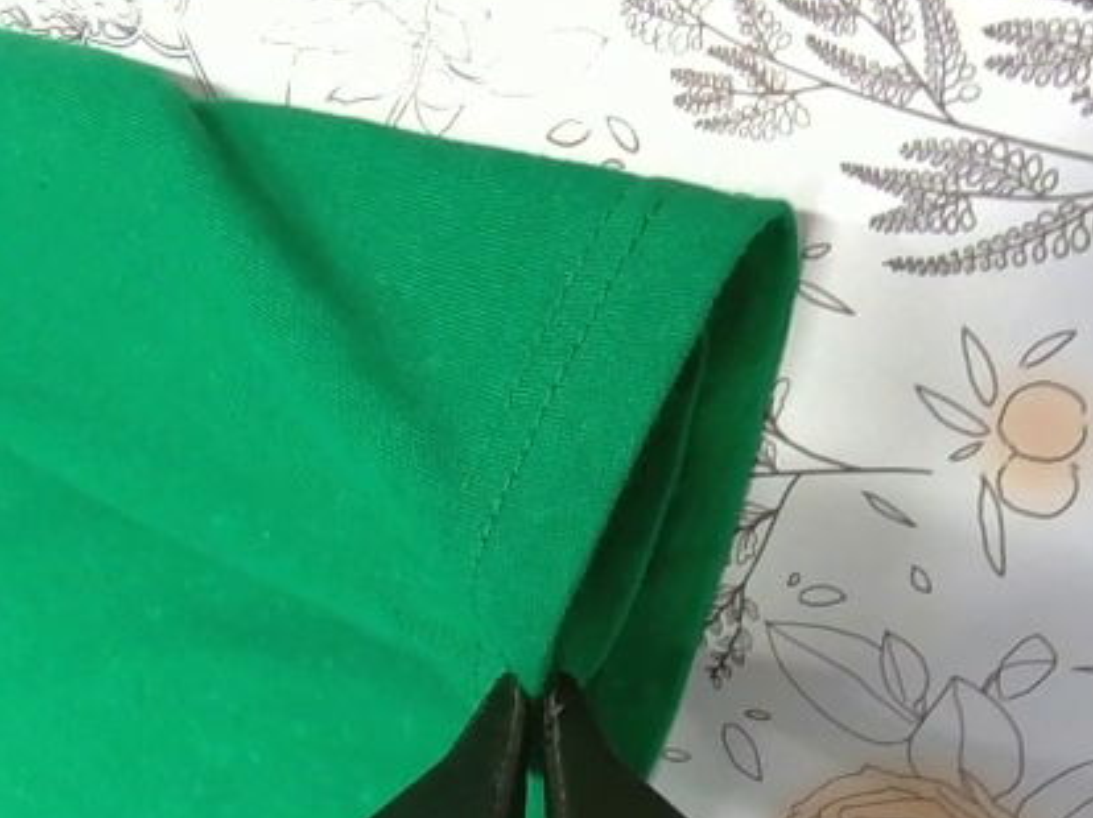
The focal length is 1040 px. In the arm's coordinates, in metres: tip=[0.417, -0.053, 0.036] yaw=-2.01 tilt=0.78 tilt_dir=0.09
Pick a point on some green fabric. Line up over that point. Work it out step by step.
Green fabric: at (165, 444)
Going straight down, the gripper lands at: (597, 656)
Error right in the image ~ -0.084 m
Error up in the image ~ 0.031 m
Image right, in the arm's axes = (cos(yaw), sin(yaw)) = (cos(-2.01), sin(-2.01)) = (-0.425, -0.905)
Image up, in the arm's axes = (-sin(yaw), cos(yaw)) = (0.905, -0.425)
Move = error right * image right + error up * image up = -0.084 * (-0.425, -0.905) + 0.031 * (0.905, -0.425) = (0.064, 0.063) m
Goal = tip + move = (0.417, -0.053) + (0.064, 0.063) = (0.481, 0.010) m
Length of the move = sqrt(0.064**2 + 0.063**2) = 0.090 m
Lined up already (within 0.02 m)? 0.090 >= 0.02, so no
